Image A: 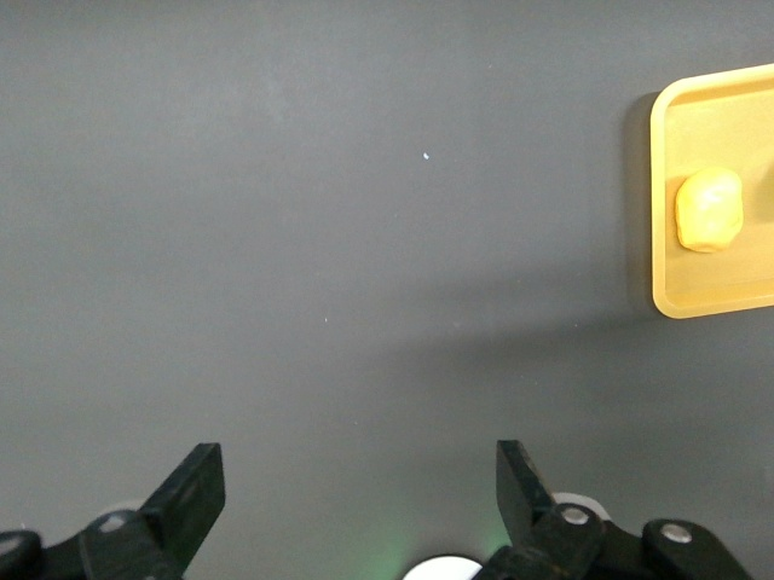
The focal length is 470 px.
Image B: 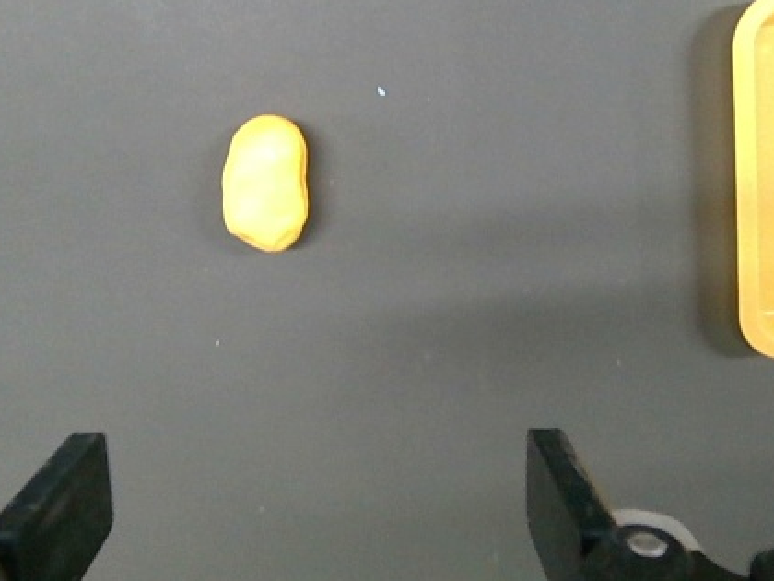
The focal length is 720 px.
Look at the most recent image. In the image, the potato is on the left.
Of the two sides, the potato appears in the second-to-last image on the right.
